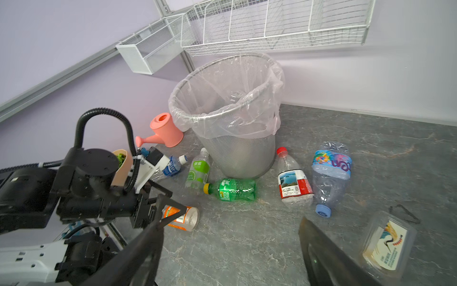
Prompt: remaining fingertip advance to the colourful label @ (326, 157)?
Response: Approximately 310 millimetres.

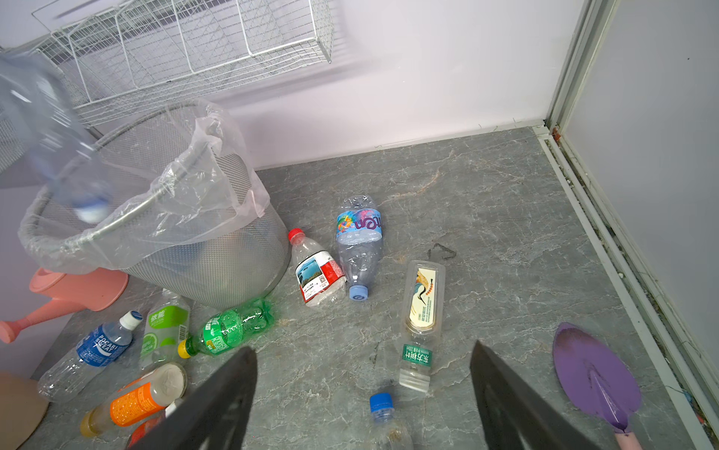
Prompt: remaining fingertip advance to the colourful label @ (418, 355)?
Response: Approximately 166 millimetres.

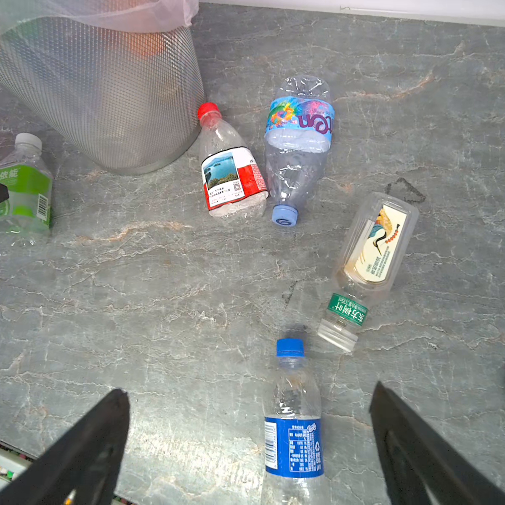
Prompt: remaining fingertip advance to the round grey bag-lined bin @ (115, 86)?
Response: Approximately 260 millimetres.

